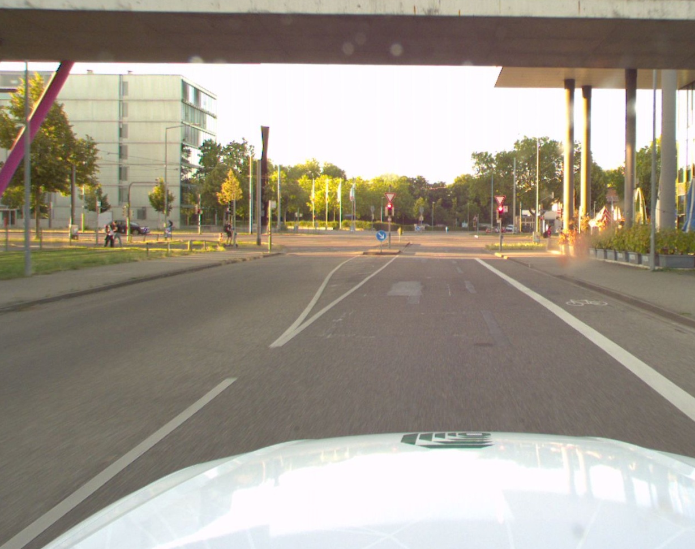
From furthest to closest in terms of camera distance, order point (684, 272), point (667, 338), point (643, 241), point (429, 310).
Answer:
point (643, 241), point (684, 272), point (429, 310), point (667, 338)

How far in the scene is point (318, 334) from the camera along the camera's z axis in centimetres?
813

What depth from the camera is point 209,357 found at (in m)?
7.10

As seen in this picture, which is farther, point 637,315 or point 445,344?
point 637,315

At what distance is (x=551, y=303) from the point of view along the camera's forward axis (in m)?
10.4

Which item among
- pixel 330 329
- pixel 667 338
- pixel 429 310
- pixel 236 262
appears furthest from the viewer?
pixel 236 262

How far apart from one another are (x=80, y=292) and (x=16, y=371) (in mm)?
8553

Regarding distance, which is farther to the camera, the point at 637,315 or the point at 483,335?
the point at 637,315

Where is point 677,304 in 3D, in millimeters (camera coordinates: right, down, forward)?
(5758, 543, 8818)

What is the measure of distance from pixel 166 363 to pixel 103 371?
615 millimetres

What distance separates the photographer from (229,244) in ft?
138

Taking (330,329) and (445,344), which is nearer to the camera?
(445,344)

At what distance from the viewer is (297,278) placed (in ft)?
58.8

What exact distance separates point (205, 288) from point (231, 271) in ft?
21.3

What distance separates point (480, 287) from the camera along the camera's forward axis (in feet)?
45.3

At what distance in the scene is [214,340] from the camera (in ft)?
26.7

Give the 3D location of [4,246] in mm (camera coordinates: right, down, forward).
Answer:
(-21246, -1973, 39116)

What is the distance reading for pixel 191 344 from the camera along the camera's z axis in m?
8.00

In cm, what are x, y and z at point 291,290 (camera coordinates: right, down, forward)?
(-125, 37, 1422)

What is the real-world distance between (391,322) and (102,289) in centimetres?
994

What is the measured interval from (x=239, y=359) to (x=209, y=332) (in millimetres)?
2082

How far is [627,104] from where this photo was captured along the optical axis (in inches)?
1081

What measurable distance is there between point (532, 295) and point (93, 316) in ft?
28.3
